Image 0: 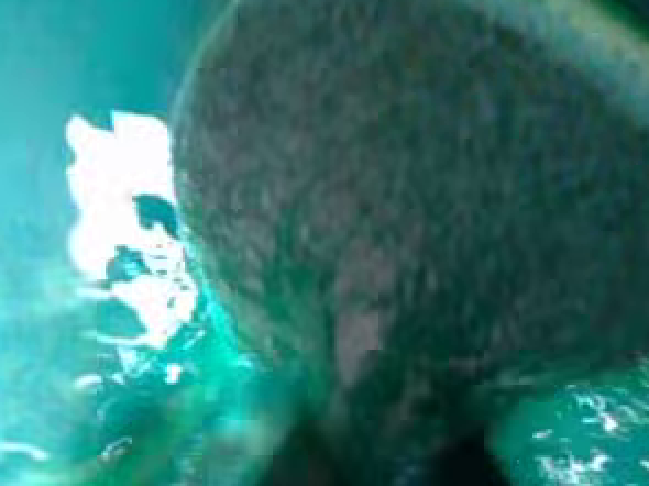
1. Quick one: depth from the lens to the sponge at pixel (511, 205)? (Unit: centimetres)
approximately 8.2 centimeters
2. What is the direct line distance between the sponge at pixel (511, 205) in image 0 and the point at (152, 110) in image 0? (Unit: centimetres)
approximately 4.8 centimeters
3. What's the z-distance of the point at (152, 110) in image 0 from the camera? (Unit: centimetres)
approximately 9.6 centimeters
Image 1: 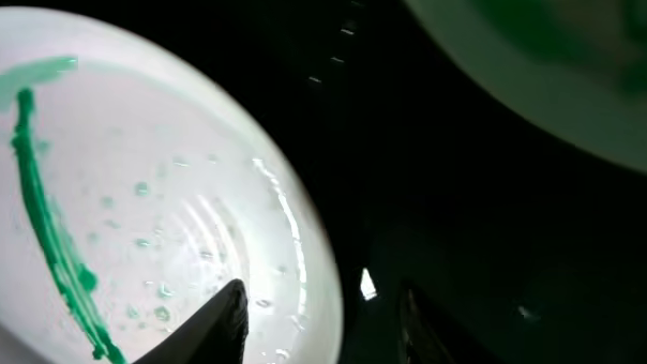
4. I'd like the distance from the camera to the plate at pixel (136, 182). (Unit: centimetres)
approximately 12.2 centimeters
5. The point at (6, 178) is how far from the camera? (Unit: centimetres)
approximately 13.4 centimeters
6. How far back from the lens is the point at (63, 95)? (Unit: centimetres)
approximately 12.0 centimeters
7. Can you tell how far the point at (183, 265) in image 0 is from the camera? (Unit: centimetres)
approximately 10.4 centimeters
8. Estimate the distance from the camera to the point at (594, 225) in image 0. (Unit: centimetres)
approximately 8.2 centimeters
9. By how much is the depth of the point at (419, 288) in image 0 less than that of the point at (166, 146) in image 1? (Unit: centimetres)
3.1 centimeters
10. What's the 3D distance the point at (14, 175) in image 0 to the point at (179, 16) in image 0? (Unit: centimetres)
approximately 3.4 centimeters
